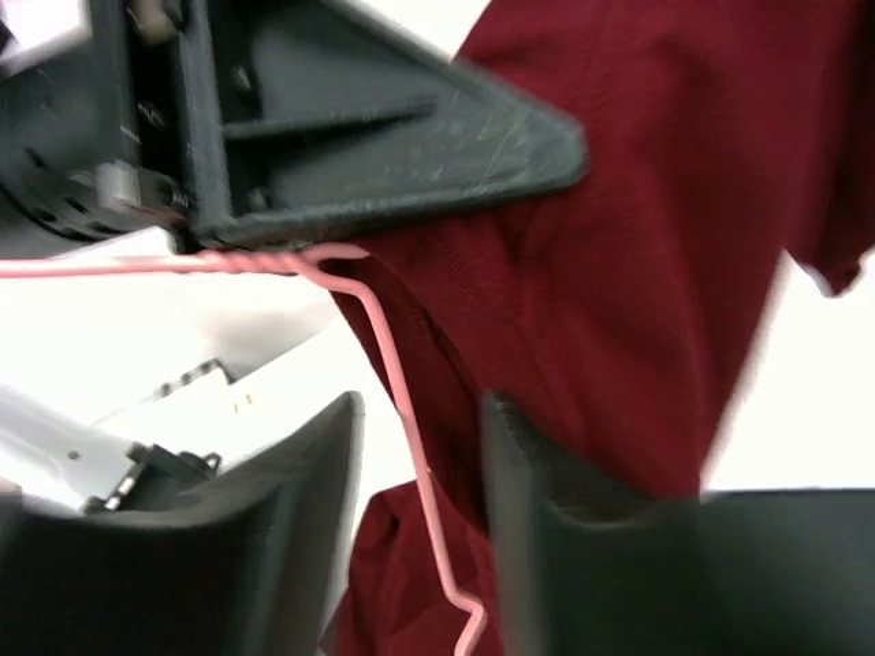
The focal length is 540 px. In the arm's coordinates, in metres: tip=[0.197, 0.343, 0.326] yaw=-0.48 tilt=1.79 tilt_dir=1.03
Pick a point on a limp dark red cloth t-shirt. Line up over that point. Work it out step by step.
Limp dark red cloth t-shirt: pixel (697, 74)
Where the gripper would land: below the picture
Gap right in the picture ≈ 0.084 m
Gap up in the picture ≈ 0.027 m
Picture right, in the arm's axes = (cos(yaw), sin(yaw)) = (cos(-0.48), sin(-0.48)) = (0.887, -0.462)
Picture up, in the arm's axes = (-sin(yaw), cos(yaw)) = (0.462, 0.887)
Move = gap right × picture right + gap up × picture up = 0.084 × (0.887, -0.462) + 0.027 × (0.462, 0.887) = (0.087, -0.015) m
Goal = tip + move = (0.197, 0.343) + (0.087, -0.015) = (0.284, 0.328) m
Distance to move = √(0.087² + (-0.015)²) = 0.088 m
Already lined up (within 0.02 m)? 0.088 ≥ 0.02, so no
